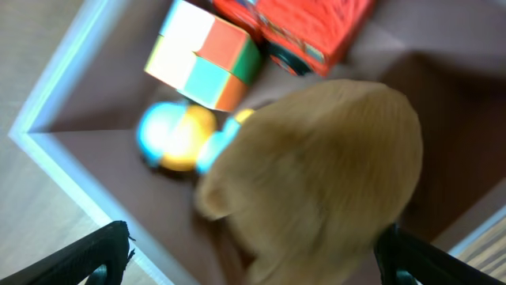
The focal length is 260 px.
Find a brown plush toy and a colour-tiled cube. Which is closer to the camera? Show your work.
Brown plush toy: at (308, 183), depth ≈ 8.7 cm
Colour-tiled cube: at (204, 60), depth ≈ 15.5 cm
Comparison: 8.7 < 15.5
Closer: brown plush toy
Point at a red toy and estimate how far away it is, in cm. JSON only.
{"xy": [306, 28], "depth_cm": 12.6}
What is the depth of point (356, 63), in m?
0.185
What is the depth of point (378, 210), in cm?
8.8
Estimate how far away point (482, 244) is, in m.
0.178
